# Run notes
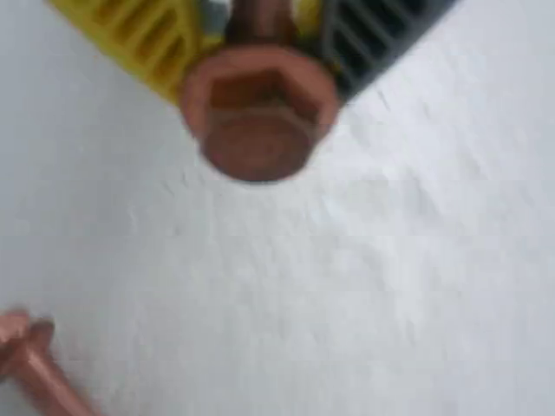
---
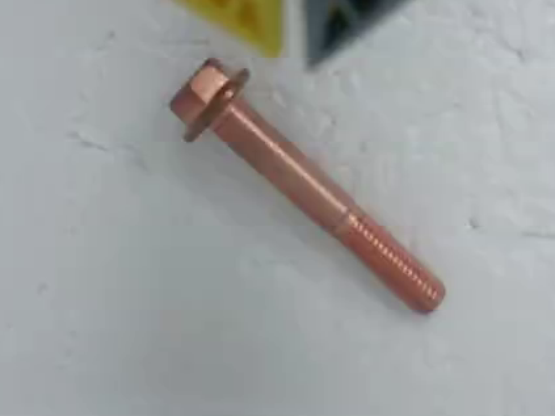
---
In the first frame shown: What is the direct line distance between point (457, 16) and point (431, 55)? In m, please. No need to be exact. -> 0.02 m
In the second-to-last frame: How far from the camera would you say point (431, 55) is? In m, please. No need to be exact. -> 0.20 m
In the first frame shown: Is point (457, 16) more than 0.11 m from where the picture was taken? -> yes
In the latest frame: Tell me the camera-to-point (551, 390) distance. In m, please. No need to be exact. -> 0.21 m
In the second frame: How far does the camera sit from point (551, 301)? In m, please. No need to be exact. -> 0.21 m
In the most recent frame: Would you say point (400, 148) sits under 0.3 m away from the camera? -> yes
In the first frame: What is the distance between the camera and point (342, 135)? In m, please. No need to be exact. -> 0.22 m
